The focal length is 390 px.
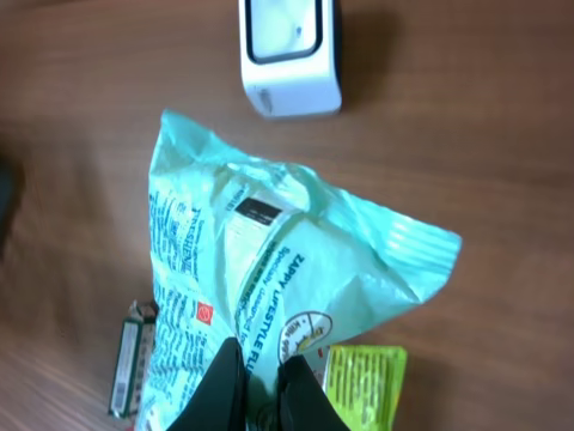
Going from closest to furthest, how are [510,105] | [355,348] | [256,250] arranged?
[256,250]
[355,348]
[510,105]

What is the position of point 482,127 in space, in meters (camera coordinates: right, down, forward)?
(0.164, -0.074, 0.335)

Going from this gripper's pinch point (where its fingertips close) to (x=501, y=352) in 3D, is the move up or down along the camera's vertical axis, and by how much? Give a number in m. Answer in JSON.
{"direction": "down", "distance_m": 0.066}

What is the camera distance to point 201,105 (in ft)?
1.476

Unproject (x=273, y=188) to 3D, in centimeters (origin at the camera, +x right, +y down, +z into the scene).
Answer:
(-0.4, -0.7, 10.8)

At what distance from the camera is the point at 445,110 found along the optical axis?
0.350 m

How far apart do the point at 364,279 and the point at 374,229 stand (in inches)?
0.68

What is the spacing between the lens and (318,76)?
339 mm

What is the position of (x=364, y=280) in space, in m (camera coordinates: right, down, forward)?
(0.018, 0.015, 0.093)

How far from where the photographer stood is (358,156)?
368 millimetres

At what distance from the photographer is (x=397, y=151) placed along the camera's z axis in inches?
14.02

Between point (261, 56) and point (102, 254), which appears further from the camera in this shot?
point (102, 254)

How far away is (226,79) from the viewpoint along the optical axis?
1.462 ft

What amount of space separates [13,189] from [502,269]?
0.618 meters

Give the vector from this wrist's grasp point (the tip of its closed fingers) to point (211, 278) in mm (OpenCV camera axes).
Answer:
(-13, -19, 2)

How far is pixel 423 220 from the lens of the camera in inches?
13.15

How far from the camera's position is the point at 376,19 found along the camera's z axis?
39.4 cm

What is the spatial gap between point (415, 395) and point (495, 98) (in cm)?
25.2

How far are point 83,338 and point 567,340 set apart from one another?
461mm

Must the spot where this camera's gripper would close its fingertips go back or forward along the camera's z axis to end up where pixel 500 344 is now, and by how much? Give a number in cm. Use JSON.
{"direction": "forward", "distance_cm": 20.1}

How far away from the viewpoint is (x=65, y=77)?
556mm

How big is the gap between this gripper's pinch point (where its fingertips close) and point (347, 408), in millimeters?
215

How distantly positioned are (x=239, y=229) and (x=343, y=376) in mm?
230

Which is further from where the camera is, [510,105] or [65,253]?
[65,253]

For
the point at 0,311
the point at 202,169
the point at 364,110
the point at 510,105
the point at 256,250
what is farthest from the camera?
the point at 0,311

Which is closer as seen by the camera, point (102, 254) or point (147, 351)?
point (147, 351)

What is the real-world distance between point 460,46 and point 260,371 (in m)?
0.370
